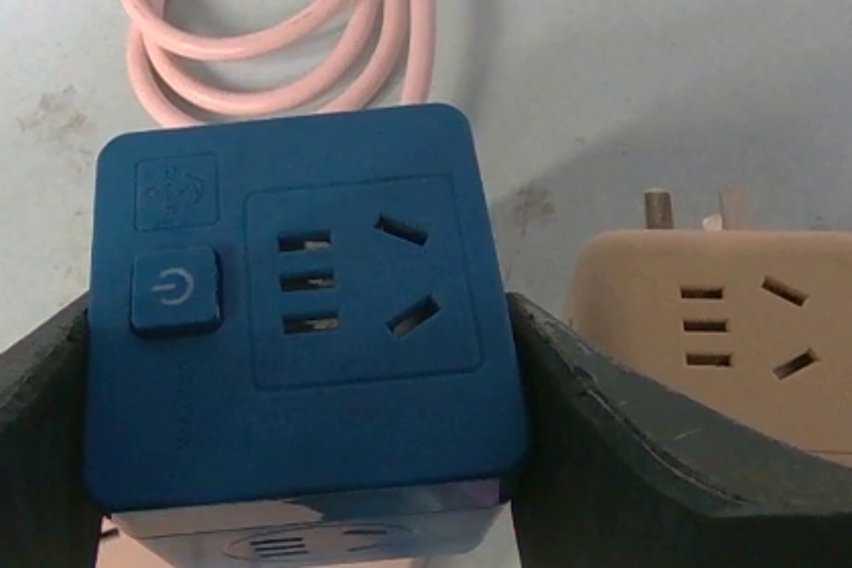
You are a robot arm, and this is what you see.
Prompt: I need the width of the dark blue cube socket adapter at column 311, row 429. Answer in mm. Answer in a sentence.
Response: To fit around the dark blue cube socket adapter at column 311, row 429, the fingers should spread 57 millimeters.

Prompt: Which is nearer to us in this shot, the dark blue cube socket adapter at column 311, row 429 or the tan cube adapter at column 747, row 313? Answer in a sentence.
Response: In the comparison between the dark blue cube socket adapter at column 311, row 429 and the tan cube adapter at column 747, row 313, the closer to the camera is the dark blue cube socket adapter.

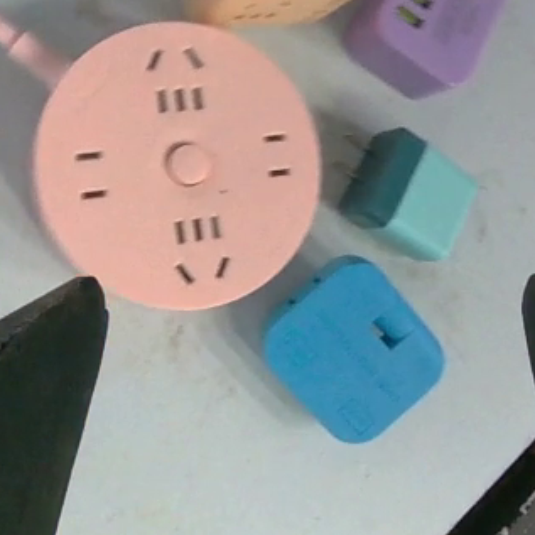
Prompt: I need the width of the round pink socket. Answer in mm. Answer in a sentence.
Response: To fit around the round pink socket, the fingers should spread 98 millimeters.

